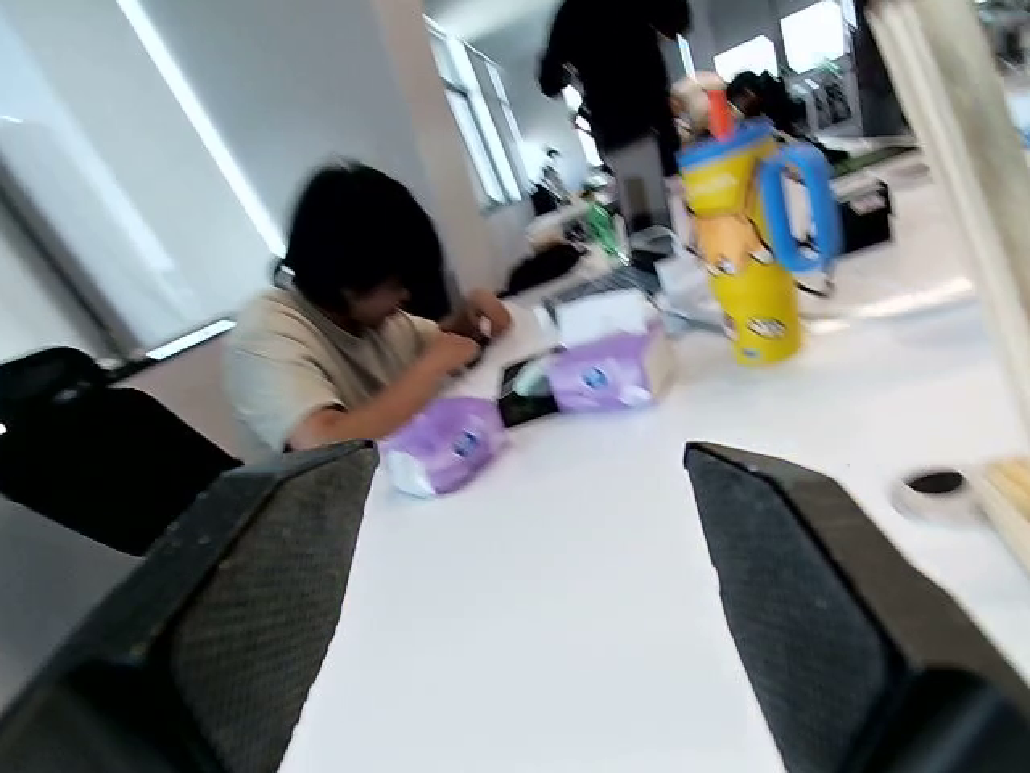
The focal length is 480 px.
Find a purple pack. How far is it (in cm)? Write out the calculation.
Pixel: (441, 450)
Edges: (394, 485), (495, 407)
Size in pixels = √((495 - 394)² + (485 - 407)²) = 128 px
True size ≈ 14.0 cm
Depth = focal length × true size / size in pixels = 480 × 14.0 / 128 = 52.5 cm
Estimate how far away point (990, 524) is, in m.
0.253
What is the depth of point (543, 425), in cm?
58.4
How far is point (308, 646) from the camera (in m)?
0.072
